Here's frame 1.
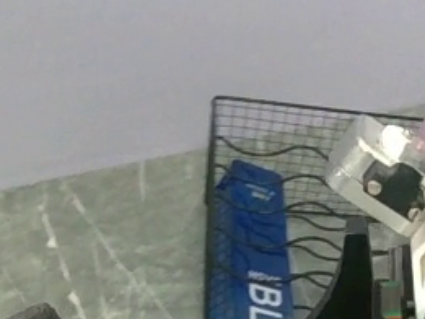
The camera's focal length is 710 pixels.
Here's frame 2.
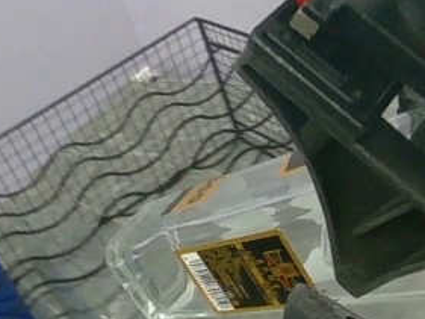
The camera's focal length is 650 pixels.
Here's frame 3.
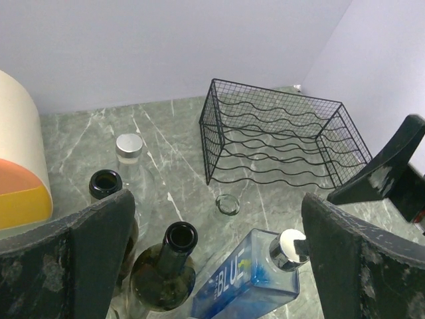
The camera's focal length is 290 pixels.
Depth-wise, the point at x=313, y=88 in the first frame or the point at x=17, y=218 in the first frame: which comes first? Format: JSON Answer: {"result": "point at x=17, y=218 in the first frame"}
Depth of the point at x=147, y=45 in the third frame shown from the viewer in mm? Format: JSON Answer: {"result_mm": 646}
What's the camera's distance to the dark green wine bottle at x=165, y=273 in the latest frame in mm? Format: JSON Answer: {"result_mm": 291}
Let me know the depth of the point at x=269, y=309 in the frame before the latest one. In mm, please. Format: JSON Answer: {"result_mm": 332}
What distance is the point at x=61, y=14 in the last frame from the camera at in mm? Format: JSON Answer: {"result_mm": 523}
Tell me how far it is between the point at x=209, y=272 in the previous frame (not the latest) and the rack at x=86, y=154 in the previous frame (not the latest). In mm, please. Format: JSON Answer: {"result_mm": 496}
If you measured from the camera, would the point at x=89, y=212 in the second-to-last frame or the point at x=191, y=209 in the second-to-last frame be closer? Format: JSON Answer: {"result": "point at x=191, y=209 in the second-to-last frame"}
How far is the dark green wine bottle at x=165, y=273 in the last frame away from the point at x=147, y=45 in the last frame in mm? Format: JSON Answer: {"result_mm": 521}
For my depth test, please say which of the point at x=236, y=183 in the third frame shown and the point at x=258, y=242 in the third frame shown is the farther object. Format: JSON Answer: {"result": "point at x=236, y=183 in the third frame shown"}
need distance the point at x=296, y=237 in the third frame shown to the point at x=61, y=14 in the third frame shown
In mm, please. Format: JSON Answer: {"result_mm": 547}
